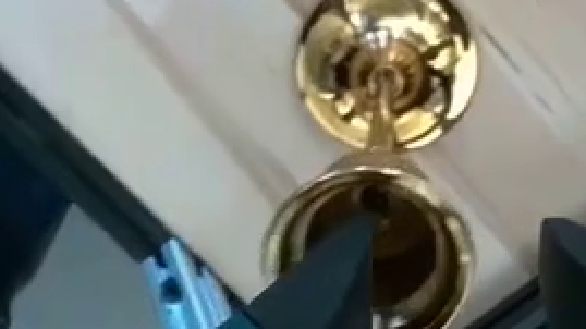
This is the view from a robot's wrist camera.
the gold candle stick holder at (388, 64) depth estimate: 24.7 centimetres
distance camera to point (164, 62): 27.1 centimetres
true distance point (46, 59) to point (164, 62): 4.4 centimetres
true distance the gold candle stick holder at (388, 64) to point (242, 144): 6.6 centimetres
